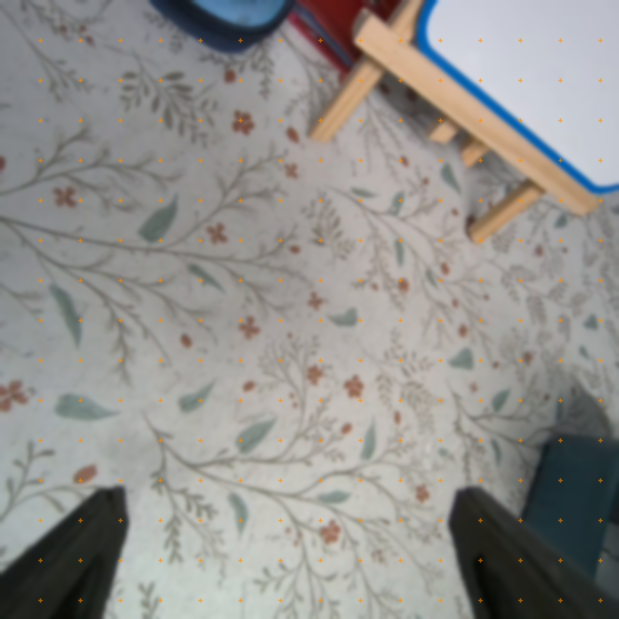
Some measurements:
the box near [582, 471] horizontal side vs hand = Right.
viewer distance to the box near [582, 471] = 12.0 inches.
